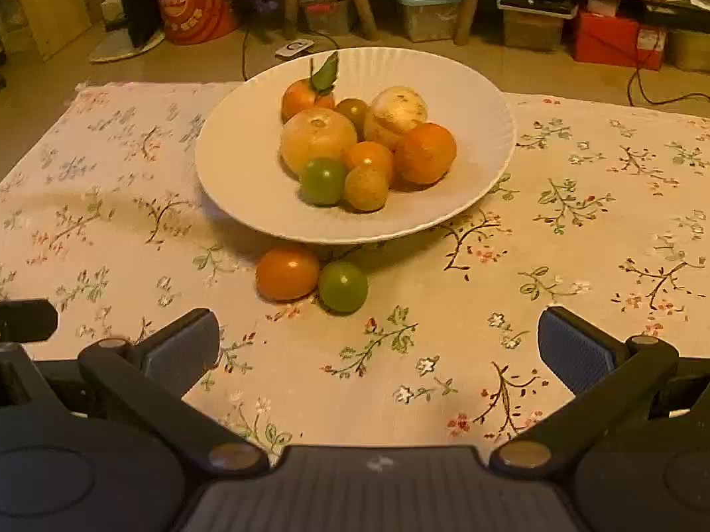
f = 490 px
> Calling sorted(objects, key=lambda o: o.y) on pixel coordinates with y pointing down, which is first, the green fruit @ (343, 284) or the orange fruit @ (424, 156)?
the orange fruit
> To get the white plate @ (236, 152) centred in the shot as soon as possible, should the camera turn left or right?
left
